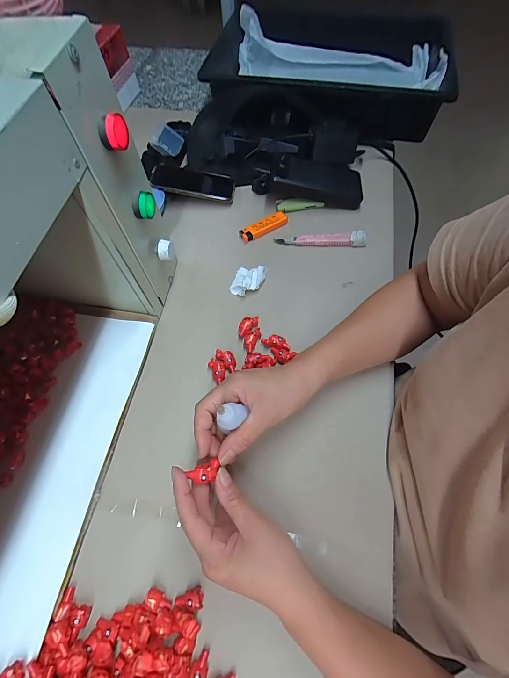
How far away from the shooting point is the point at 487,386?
243mm

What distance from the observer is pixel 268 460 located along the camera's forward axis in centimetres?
35.5

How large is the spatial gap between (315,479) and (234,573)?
0.138m

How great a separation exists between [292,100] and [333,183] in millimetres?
206

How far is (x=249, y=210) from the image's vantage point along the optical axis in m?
0.555

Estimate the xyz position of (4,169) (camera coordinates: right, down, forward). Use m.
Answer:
(-0.153, -0.104, 0.193)

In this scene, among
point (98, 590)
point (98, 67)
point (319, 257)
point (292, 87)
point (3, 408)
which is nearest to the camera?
point (98, 67)

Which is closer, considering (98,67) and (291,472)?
(98,67)

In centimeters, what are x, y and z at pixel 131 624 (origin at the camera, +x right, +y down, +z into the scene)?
(-11.2, 26.0, 28.6)

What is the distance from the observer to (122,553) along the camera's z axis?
32.4 centimetres

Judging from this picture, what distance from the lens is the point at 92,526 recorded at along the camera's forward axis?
0.331 m

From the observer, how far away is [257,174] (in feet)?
1.796

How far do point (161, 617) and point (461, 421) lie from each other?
0.318 meters

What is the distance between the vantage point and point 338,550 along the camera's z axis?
32.0 cm

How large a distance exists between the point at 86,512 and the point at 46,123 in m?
0.356

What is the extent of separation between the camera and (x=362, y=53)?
31.34 inches

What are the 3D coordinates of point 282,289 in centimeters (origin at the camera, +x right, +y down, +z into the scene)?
(4.3, -7.5, 47.2)

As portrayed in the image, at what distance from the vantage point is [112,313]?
17.21 inches

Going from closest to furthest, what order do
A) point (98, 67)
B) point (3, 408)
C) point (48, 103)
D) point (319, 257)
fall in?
point (48, 103) < point (98, 67) < point (3, 408) < point (319, 257)

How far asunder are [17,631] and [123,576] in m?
0.095

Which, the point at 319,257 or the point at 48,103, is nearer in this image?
the point at 48,103

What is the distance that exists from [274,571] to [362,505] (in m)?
0.135
